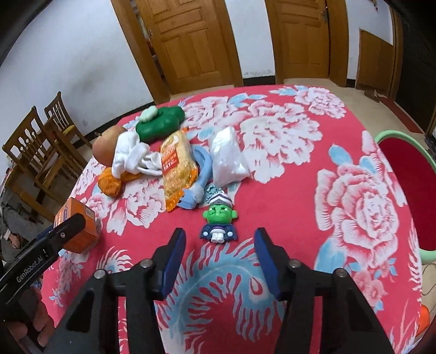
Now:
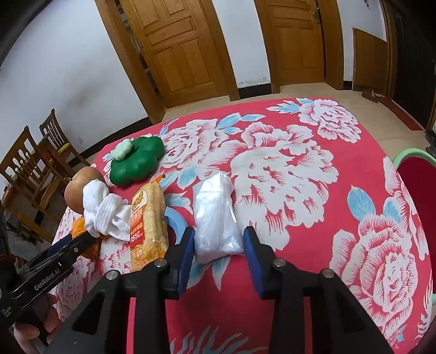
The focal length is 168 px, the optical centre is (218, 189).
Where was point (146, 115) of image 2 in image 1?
[152, 100]
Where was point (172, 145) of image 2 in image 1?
[191, 113]
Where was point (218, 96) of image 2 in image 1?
[223, 85]
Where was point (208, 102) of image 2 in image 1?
[213, 90]
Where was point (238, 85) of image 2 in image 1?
[243, 75]
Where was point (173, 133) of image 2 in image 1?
[190, 105]
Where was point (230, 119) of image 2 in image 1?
[239, 97]
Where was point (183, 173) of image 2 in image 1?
[202, 131]
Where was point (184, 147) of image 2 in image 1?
[201, 115]
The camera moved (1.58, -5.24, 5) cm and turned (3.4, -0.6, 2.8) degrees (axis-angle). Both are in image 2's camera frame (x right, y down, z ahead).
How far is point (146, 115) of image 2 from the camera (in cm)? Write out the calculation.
Same point in image 1: (152, 100)
Lens distortion: too large to triangulate
Depth by eye ≈ 159.8 cm
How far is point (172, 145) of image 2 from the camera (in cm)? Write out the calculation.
Same point in image 1: (191, 113)
Lens distortion: too large to triangulate
Depth by eye ≈ 24.6 cm
